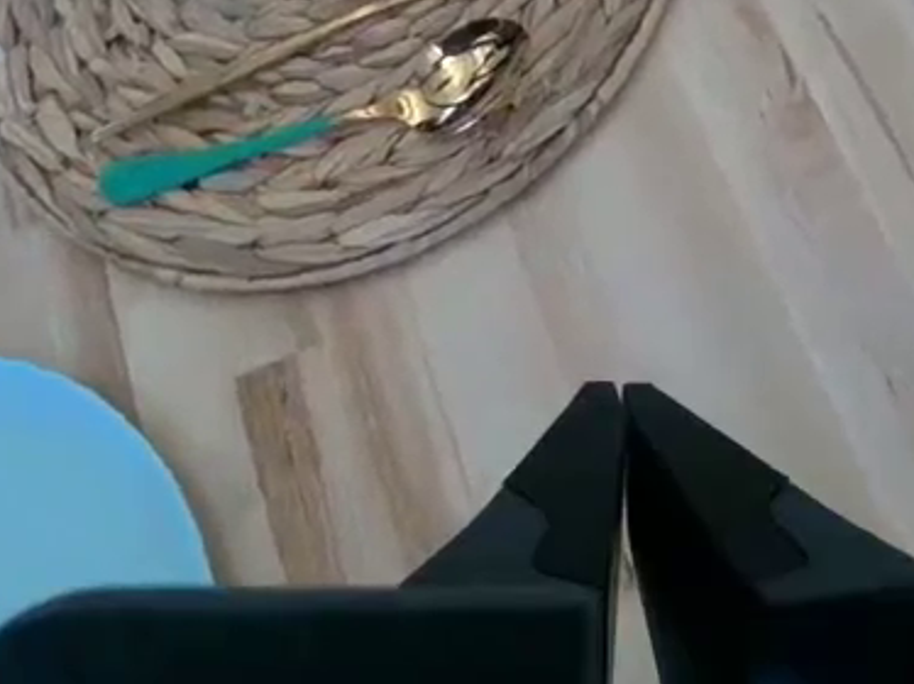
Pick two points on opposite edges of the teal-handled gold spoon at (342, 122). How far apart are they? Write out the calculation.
Physical span ~ 17.6 cm
Edge pixels: (134, 205), (511, 57)
Span in the image = sqrt((511 - 134)**2 + (205 - 57)**2) = 405 px
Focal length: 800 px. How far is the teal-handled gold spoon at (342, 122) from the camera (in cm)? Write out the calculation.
Distance = focal length * physical span / span in the image = 800 * 17.6 / 405 = 34.8 cm
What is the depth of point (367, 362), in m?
0.32
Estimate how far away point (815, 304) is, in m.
0.29
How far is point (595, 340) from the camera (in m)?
0.31
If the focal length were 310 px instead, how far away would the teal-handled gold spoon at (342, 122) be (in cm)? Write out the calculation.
Distance = focal length * physical span / span in the image = 310 * 17.6 / 405 = 13.5 cm
